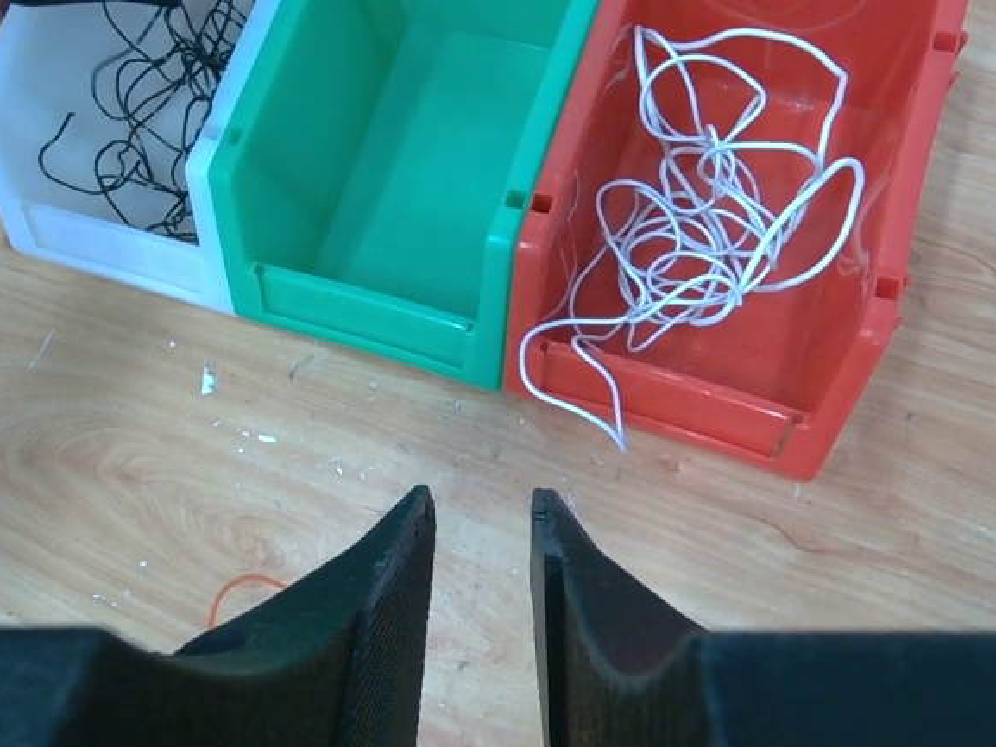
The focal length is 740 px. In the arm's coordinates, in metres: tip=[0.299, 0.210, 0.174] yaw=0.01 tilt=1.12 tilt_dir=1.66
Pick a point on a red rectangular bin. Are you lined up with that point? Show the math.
Red rectangular bin: at (743, 401)
Spot straight below the gripper: (560, 552)
Error right in the picture ≈ 0.068 m
Error up in the picture ≈ 0.049 m
Picture right, in the arm's axes = (cos(yaw), sin(yaw)) = (cos(0.01), sin(0.01)) = (1.000, 0.010)
Picture up, in the arm's axes = (-sin(yaw), cos(yaw)) = (-0.010, 1.000)
Move = error right × picture right + error up × picture up = 0.068 × (1.000, 0.010) + 0.049 × (-0.010, 1.000) = (0.068, 0.050) m
Goal = tip + move = (0.299, 0.210) + (0.068, 0.050) = (0.367, 0.260) m
Distance to move = √(0.068² + 0.050²) = 0.084 m
Lined up (within 0.02 m)? 0.084 ≥ 0.02, so no
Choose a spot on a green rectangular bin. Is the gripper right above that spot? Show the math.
Green rectangular bin: at (377, 163)
Spot straight below the gripper: (560, 552)
Error right in the picture ≈ -0.084 m
Error up in the picture ≈ 0.181 m
Picture right, in the arm's axes = (cos(yaw), sin(yaw)) = (cos(0.01), sin(0.01)) = (1.000, 0.010)
Picture up, in the arm's axes = (-sin(yaw), cos(yaw)) = (-0.010, 1.000)
Move = error right × picture right + error up × picture up = -0.084 × (1.000, 0.010) + 0.181 × (-0.010, 1.000) = (-0.086, 0.180) m
Goal = tip + move = (0.299, 0.210) + (-0.086, 0.180) = (0.213, 0.390) m
Distance to move = √((-0.086)² + 0.180²) = 0.199 m
Lined up (within 0.02 m)? 0.199 ≥ 0.02, so no
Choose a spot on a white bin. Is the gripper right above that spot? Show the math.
White bin: at (56, 42)
Spot straight below the gripper: (560, 552)
Error right in the picture ≈ -0.210 m
Error up in the picture ≈ 0.213 m
Picture right, in the arm's axes = (cos(yaw), sin(yaw)) = (cos(0.01), sin(0.01)) = (1.000, 0.010)
Picture up, in the arm's axes = (-sin(yaw), cos(yaw)) = (-0.010, 1.000)
Move = error right × picture right + error up × picture up = -0.210 × (1.000, 0.010) + 0.213 × (-0.010, 1.000) = (-0.212, 0.211) m
Goal = tip + move = (0.299, 0.210) + (-0.212, 0.211) = (0.087, 0.421) m
Distance to move = √((-0.212)² + 0.211²) = 0.299 m
Lined up (within 0.02 m)? 0.299 ≥ 0.02, so no
